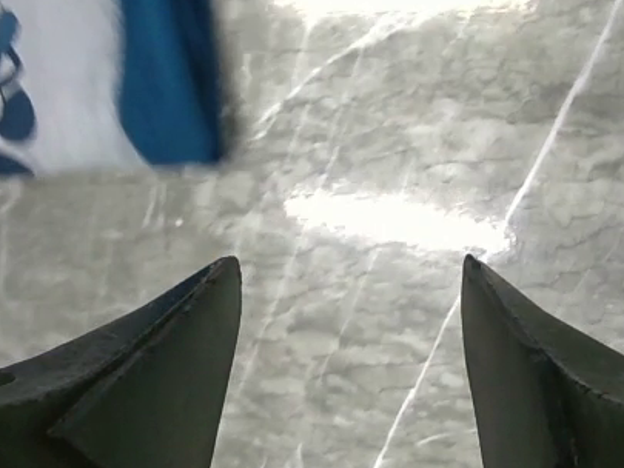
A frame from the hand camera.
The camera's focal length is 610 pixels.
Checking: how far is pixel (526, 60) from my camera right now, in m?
Approx. 0.203m.

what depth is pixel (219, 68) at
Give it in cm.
Approx. 27.0cm.

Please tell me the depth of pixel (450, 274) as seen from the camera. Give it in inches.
Approx. 9.5in.

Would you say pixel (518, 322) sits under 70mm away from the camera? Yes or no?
No.

